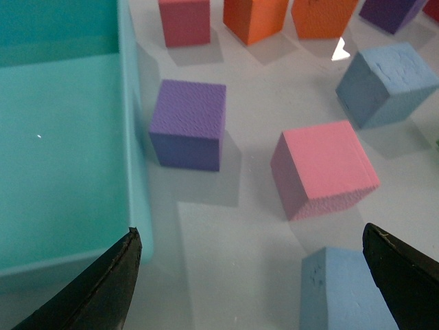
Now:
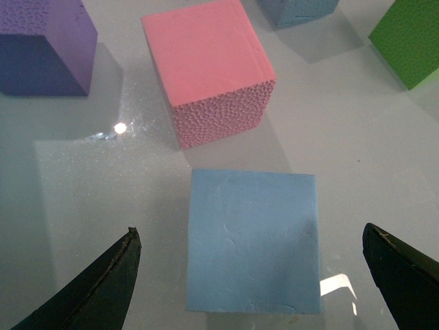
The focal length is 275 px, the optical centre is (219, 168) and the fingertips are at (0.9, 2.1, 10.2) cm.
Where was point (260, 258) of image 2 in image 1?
[379, 320]
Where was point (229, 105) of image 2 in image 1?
[341, 198]
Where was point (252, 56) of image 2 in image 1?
[361, 166]
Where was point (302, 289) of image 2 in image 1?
out of view
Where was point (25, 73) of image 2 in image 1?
[187, 156]
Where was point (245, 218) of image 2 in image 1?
[365, 288]
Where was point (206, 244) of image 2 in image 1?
[339, 304]
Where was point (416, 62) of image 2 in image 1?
out of view
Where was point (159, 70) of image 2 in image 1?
[298, 171]
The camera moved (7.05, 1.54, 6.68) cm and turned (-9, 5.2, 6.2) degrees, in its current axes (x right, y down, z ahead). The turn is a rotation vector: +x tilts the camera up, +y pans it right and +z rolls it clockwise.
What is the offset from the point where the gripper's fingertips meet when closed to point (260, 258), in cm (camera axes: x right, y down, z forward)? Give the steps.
In image 1: (379, 320)
Lens distortion: small
Without the rotation = (379, 320) rotated by (9, -5.2, -6.2) degrees = (350, 248)
Disparity in x = 350 - 260 = 90 px
Pixels from centre = 350 - 219 = 131 px
Depth = (focal length * move right - pixels from centre * move ahead) / disparity = (275 * 7.05 - 131 * 6.68) / 90 = (1938.75 - 875.08) / 90 = 1063.67 / 90 = 11.8 cm
Right of the camera = (x - centre x) * depth / focal length = (260 - 219) * 11.8 / 275 = 1.8 cm
Down from the camera = (y - centre y) * depth / focal length = (258 - 168) * 11.8 / 275 = 3.9 cm
Offset = (right, down, depth) - fingertips = (1.8, 3.9, 11.8) - (0.9, 2.1, 10.2) = (0.9, 1.8, 1.6) cm
Between the fingers? no
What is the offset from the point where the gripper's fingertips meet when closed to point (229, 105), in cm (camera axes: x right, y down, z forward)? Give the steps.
In image 1: (341, 198)
Lens distortion: small
Without the rotation = (341, 198) rotated by (9, -5.2, -6.2) degrees = (312, 143)
Disparity in x = 312 - 229 = 83 px
Pixels from centre = 312 - 219 = 93 px
Depth = (focal length * move right - pixels from centre * move ahead) / disparity = (275 * 7.05 - 93 * 6.68) / 83 = (1938.75 - 621.24) / 83 = 1317.51 / 83 = 15.9 cm
Right of the camera = (x - centre x) * depth / focal length = (229 - 219) * 15.9 / 275 = 0.6 cm
Down from the camera = (y - centre y) * depth / focal length = (105 - 168) * 15.9 / 275 = -3.6 cm
Offset = (right, down, depth) - fingertips = (0.6, -3.6, 15.9) - (0.9, 2.1, 10.2) = (-0.3, -5.7, 5.7) cm
Between the fingers? no
